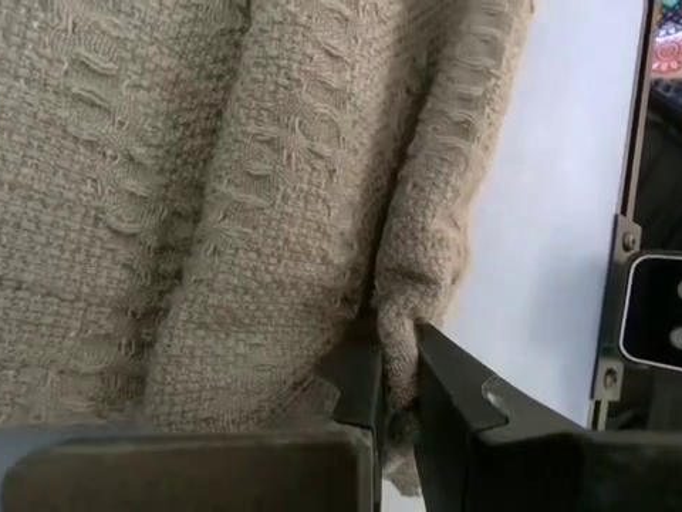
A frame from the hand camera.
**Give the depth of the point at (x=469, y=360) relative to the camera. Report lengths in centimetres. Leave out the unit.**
8.0

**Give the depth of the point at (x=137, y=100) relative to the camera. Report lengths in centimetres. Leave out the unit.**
6.6

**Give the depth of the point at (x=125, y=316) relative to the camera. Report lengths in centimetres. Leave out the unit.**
6.9

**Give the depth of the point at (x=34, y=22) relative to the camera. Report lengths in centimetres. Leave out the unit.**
5.8

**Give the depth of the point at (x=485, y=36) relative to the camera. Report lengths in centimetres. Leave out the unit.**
8.9

